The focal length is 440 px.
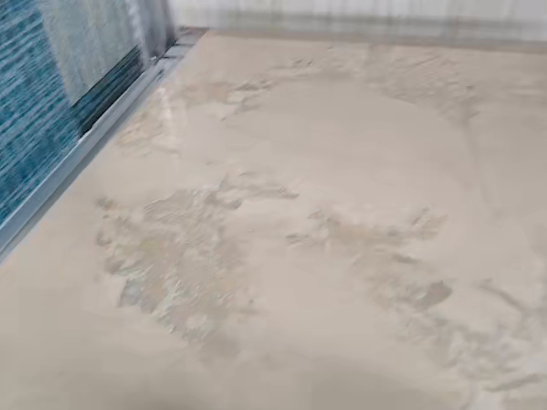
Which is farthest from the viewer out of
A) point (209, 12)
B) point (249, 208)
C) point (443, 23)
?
point (209, 12)

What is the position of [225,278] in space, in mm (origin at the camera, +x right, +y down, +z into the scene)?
(-29, 37, 243)

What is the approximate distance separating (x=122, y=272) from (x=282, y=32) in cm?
31.1

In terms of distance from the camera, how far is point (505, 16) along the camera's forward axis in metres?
0.42

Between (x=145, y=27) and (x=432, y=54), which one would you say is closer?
(x=432, y=54)

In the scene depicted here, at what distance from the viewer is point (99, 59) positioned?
1.398 feet

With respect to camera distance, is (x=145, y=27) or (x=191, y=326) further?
(x=145, y=27)

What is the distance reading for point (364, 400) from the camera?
20.0 centimetres

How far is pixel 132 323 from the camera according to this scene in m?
0.22

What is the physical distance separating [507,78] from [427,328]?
23.3 cm

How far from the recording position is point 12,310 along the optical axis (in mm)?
229

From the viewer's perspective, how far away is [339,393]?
202mm

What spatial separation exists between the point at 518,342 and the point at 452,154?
0.13 m

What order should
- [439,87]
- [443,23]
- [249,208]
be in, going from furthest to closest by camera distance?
[443,23] > [439,87] > [249,208]

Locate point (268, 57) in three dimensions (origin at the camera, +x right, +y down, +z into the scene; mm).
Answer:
(-8, -133, 418)

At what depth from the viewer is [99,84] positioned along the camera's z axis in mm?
433

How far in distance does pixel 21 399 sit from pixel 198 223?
0.13m

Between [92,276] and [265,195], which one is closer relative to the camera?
[92,276]

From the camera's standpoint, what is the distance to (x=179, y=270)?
247mm

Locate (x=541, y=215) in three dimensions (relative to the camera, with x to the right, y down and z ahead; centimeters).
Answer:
(14.3, 0.3, 27.0)

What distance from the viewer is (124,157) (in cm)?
31.9

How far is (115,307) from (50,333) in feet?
0.12

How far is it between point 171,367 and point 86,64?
316 millimetres
